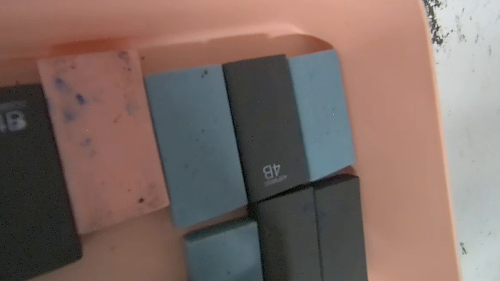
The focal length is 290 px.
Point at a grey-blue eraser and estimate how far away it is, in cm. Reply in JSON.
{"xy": [185, 94], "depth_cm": 8.9}
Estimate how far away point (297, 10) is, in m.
0.10
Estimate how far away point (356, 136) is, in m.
0.12
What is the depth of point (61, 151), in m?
0.07
